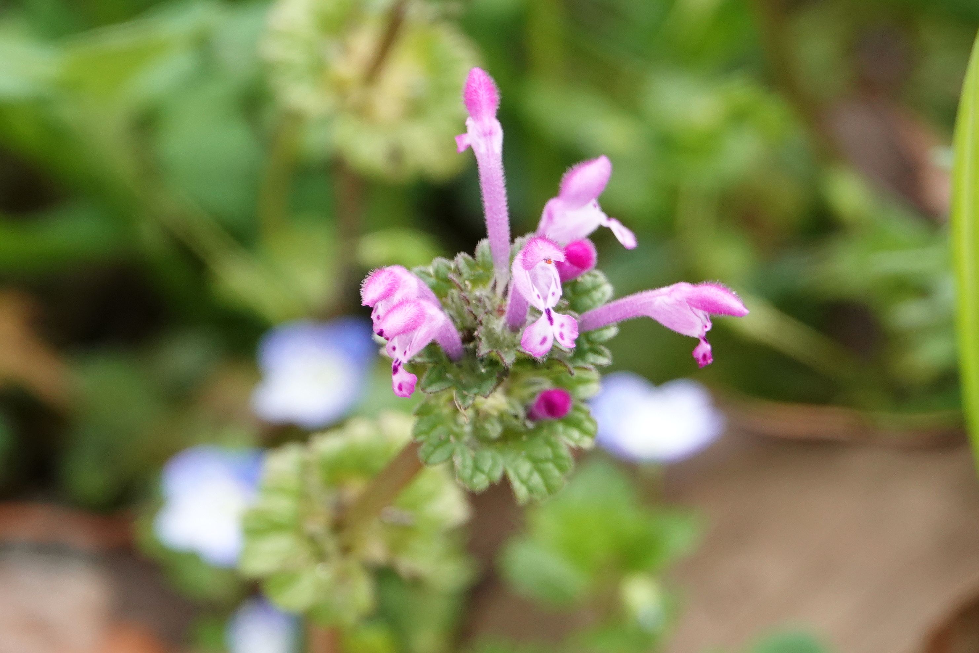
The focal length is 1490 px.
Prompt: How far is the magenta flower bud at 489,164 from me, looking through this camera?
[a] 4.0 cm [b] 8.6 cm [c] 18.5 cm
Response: [b] 8.6 cm

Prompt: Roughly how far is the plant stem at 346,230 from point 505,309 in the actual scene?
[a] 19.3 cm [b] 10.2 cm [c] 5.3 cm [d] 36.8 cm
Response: [c] 5.3 cm

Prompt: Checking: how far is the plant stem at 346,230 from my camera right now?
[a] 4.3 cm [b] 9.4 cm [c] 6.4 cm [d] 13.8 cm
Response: [d] 13.8 cm

